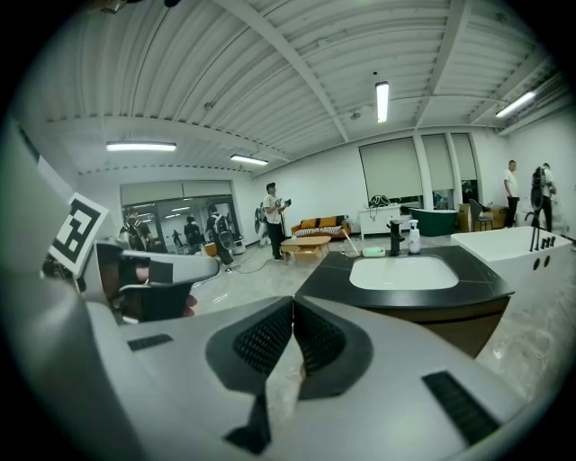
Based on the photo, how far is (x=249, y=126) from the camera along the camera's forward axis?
2281mm

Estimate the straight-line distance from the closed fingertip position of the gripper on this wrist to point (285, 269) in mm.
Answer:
2495

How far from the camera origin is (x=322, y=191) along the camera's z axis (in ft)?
13.525

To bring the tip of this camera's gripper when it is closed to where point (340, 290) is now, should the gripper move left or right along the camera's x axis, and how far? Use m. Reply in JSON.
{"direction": "right", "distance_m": 0.185}

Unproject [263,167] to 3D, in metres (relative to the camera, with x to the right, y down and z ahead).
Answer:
(-1.071, -2.411, 4.821)

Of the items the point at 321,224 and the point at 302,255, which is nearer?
the point at 302,255

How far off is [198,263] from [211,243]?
4.108 m

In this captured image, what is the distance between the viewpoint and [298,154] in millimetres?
4025

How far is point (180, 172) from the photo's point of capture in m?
3.130

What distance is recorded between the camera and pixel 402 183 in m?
2.971

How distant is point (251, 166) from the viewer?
4.581 meters

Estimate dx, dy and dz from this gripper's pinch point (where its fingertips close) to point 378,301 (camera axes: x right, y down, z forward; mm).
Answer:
(273, 163, 243)

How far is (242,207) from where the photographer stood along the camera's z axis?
4954 millimetres

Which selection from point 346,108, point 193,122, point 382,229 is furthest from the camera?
point 382,229

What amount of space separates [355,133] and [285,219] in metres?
3.525

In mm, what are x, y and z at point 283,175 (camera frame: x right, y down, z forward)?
(-306, -1996, 4676)

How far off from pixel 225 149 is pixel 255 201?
8.378 ft

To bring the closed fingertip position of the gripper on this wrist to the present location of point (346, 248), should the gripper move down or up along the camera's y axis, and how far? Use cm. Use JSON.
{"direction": "down", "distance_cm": 5.1}

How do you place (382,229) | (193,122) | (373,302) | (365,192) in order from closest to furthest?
1. (373,302)
2. (193,122)
3. (382,229)
4. (365,192)

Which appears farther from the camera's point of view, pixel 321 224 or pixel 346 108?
pixel 321 224

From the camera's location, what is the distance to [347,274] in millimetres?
555

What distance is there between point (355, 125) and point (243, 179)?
416.3cm

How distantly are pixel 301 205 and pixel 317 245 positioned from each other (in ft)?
8.499

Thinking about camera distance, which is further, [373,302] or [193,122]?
[193,122]

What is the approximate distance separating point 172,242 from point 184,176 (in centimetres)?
196.9

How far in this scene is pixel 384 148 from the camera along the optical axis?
117.58 inches

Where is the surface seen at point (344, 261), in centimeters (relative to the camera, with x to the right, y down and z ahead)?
(27.8, 16.3, 68.2)
